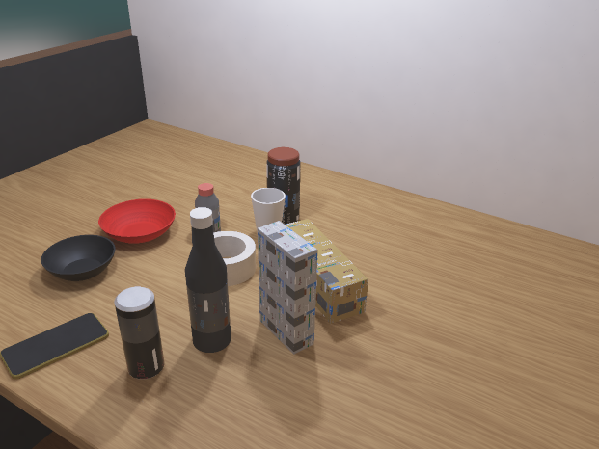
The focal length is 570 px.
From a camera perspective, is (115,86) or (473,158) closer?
(473,158)

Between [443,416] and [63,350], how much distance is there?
56.5cm

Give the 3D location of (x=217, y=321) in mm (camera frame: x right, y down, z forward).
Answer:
(-122, 144, 839)

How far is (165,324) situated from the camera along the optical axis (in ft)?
3.020

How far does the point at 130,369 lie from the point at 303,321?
25.8 cm

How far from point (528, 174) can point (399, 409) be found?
619 mm

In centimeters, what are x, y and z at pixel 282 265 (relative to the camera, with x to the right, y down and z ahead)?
(-2.5, 5.9, 80.9)

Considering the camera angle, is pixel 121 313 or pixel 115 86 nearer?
pixel 121 313

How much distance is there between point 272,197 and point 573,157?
594 mm

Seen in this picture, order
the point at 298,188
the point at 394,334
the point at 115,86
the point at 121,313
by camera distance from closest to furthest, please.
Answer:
the point at 121,313
the point at 394,334
the point at 298,188
the point at 115,86

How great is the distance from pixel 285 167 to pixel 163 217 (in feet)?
0.924

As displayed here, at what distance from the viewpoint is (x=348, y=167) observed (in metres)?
1.389

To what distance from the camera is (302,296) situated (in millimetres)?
817

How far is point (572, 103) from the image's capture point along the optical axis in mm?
1056

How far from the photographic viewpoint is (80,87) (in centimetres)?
146.7

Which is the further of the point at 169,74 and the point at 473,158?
the point at 169,74

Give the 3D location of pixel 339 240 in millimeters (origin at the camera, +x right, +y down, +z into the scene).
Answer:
(80, 32, 1144)

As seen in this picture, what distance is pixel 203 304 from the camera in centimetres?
81.8

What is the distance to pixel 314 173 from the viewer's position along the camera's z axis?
140.2 centimetres

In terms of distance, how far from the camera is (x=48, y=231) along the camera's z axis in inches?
45.46

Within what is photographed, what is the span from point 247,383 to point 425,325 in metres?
0.312

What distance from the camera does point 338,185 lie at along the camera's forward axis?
1.351m

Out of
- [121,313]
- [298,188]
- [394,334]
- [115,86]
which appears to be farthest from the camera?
[115,86]
